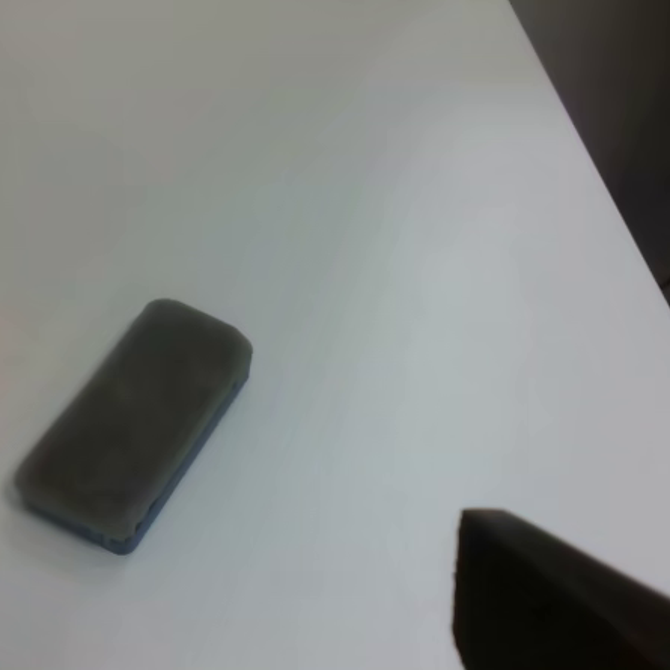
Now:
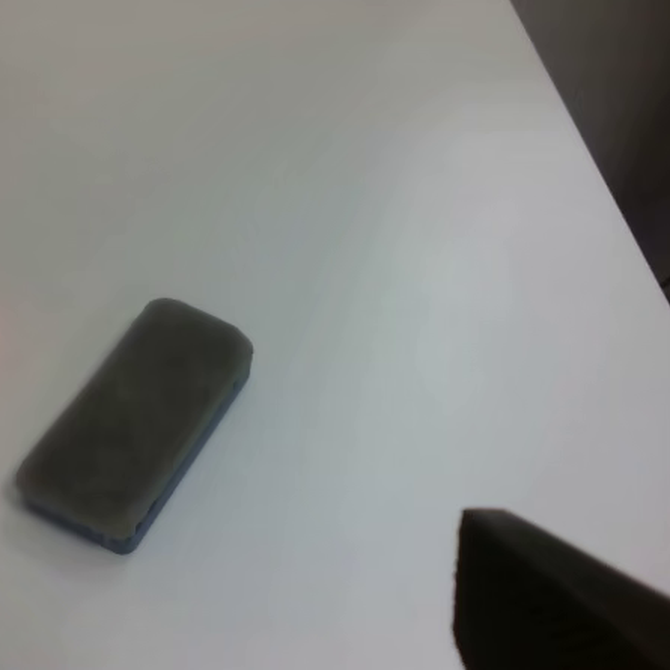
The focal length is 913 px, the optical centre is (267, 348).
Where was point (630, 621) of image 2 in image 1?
on the gripper
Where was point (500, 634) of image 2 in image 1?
on the gripper
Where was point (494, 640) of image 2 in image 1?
on the gripper
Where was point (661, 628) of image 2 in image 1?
on the gripper
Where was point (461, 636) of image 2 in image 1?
on the gripper
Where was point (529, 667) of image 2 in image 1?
on the gripper
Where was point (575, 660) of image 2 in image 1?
on the gripper
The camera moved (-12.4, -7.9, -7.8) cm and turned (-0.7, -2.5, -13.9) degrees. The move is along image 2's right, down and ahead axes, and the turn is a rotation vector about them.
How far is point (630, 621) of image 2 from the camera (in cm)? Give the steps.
Match in image 1: it moves with the camera, so can't triangulate
Depth: about 8.7 cm
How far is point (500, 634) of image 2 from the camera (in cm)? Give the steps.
Match in image 1: it moves with the camera, so can't triangulate
Depth: about 10.5 cm
